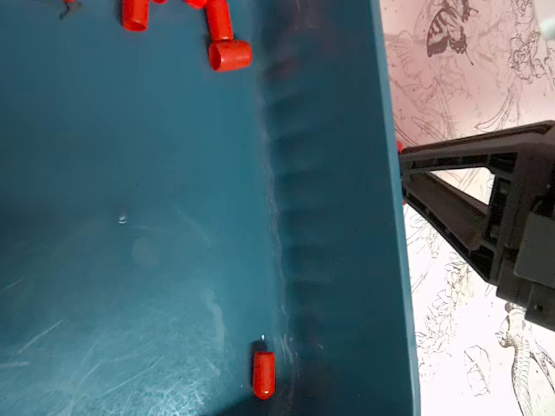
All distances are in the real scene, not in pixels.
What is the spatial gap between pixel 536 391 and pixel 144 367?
372mm

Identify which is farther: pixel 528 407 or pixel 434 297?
pixel 528 407

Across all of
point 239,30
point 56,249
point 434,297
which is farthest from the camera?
point 434,297

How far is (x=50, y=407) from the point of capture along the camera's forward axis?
5.62 inches

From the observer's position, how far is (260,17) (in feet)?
0.66

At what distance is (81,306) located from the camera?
15.0 centimetres

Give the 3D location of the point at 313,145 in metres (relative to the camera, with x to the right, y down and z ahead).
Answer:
(0.015, -0.026, 0.190)

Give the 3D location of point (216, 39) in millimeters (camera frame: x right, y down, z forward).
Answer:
(-26, -67, 186)

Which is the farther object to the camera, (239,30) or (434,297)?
(434,297)

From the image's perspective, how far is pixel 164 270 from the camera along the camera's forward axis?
6.67 inches

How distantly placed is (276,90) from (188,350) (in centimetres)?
11.3

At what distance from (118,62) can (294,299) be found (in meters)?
0.12

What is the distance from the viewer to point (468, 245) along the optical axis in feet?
0.70

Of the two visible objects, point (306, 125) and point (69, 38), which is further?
point (306, 125)

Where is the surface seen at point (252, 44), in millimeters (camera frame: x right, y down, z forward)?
(-12, -71, 201)

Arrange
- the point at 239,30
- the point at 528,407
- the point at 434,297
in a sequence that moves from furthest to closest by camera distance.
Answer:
the point at 528,407 > the point at 434,297 > the point at 239,30

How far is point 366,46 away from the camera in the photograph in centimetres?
16.5

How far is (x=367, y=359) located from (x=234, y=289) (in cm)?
6.2

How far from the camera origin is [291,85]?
19.6 centimetres

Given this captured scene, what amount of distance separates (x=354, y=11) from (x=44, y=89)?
11.4cm

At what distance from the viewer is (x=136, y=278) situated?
16.2 centimetres

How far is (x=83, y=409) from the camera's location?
149 millimetres

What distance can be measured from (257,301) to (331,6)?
0.12m
